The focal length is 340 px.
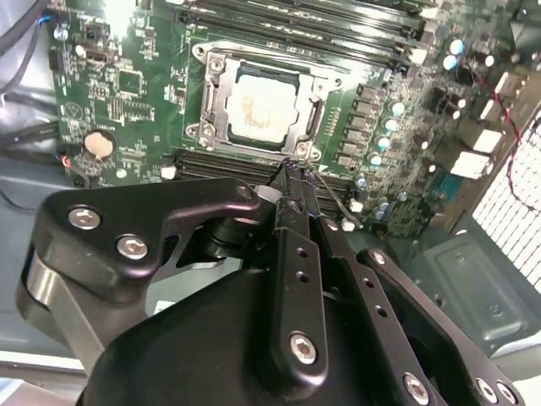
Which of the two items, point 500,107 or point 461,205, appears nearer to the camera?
point 500,107

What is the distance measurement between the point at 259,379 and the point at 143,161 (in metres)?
0.230

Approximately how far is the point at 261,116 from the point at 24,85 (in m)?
0.176

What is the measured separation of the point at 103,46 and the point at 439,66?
220mm

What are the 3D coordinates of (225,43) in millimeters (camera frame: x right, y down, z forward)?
(-28, -100, 212)

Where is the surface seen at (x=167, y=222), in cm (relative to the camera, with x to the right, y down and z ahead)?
(-2.5, 0.5, 8.3)

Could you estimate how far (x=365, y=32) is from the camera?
209 millimetres

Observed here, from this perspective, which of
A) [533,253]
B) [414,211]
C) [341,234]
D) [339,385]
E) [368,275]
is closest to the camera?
[339,385]

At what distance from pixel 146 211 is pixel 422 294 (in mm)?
87

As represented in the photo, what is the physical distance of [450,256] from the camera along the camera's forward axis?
0.232 m

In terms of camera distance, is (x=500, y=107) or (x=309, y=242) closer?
(x=309, y=242)

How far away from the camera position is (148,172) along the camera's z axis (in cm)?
26.5

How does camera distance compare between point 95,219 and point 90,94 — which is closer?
point 95,219

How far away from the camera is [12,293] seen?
0.568 feet

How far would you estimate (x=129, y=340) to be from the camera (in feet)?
0.185

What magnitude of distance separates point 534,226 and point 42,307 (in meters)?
0.237

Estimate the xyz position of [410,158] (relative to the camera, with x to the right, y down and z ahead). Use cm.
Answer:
(11.0, -3.3, 25.9)

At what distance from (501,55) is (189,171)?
229 millimetres

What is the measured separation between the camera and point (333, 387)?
6.5 centimetres

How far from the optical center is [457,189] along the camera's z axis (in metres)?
0.259

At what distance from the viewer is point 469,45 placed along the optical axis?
0.215m

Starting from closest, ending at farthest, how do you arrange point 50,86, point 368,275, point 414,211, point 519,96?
point 368,275, point 519,96, point 50,86, point 414,211

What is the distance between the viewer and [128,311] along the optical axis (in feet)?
0.222
